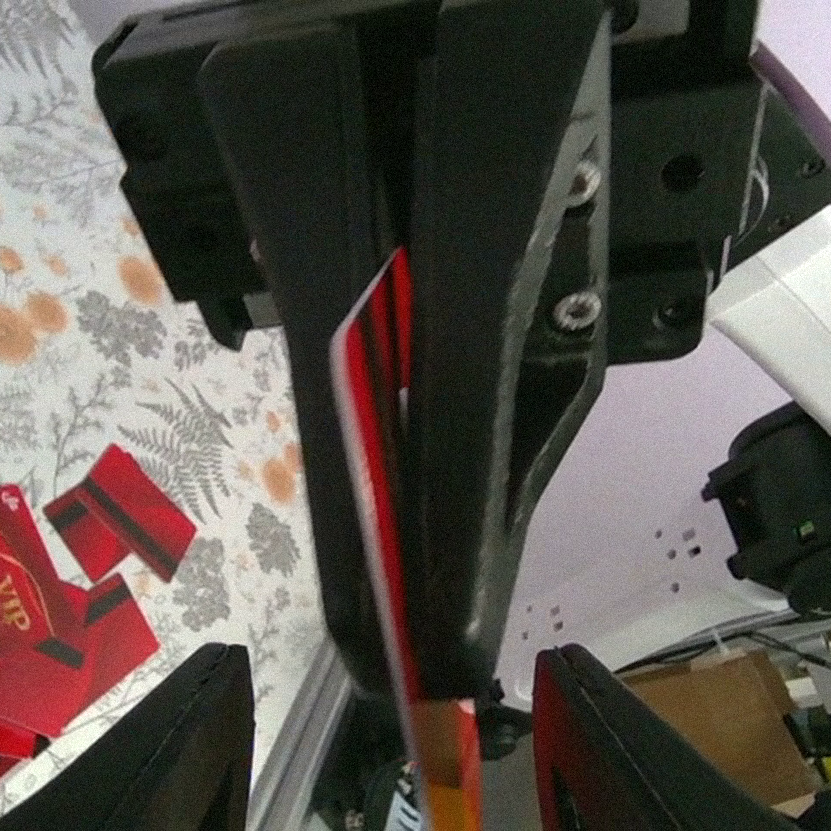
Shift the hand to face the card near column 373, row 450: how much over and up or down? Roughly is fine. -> Just 0cm to the left and 4cm up.
